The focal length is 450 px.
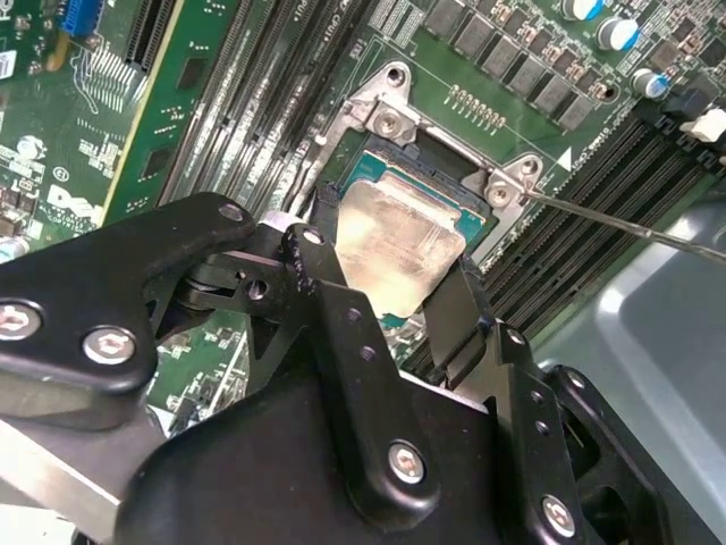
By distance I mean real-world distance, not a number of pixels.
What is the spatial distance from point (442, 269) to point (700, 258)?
0.096 metres

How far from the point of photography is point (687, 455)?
0.434ft

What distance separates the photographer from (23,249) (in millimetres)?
171

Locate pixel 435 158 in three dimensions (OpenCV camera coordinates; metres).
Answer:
(0.025, -0.038, 0.152)

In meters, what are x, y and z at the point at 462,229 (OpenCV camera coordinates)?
(0.033, -0.013, 0.145)

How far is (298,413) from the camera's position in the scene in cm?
6.9

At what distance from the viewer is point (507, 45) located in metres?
0.128

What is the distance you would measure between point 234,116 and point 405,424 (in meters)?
0.115

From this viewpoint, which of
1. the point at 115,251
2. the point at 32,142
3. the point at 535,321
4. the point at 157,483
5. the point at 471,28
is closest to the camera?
the point at 157,483

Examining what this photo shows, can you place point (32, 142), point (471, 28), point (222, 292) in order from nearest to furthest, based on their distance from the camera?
point (222, 292) → point (471, 28) → point (32, 142)

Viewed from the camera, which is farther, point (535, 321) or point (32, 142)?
point (535, 321)

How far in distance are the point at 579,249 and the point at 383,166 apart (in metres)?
0.089

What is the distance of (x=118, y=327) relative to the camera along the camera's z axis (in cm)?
6.3

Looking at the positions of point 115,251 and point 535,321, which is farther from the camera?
point 535,321

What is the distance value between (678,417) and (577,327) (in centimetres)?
5.5

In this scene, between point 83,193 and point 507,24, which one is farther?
point 83,193

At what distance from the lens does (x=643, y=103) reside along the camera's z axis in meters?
0.142

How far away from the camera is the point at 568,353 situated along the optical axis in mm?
188

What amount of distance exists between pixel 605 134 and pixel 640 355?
80 millimetres

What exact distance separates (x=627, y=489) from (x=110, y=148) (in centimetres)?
17.3

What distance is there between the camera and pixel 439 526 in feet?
0.207

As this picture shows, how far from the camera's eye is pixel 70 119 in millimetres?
146

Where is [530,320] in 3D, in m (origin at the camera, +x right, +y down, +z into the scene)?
(0.072, 0.021, 0.192)
